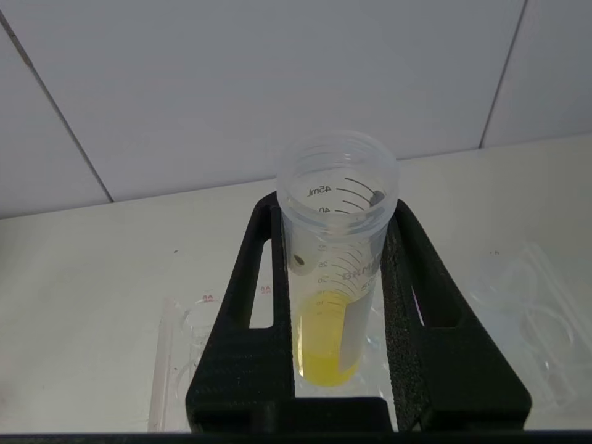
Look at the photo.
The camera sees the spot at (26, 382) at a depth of 30.2 cm.
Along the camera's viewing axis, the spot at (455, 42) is 34.3 cm out.
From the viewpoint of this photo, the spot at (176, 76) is 33.5 cm away.
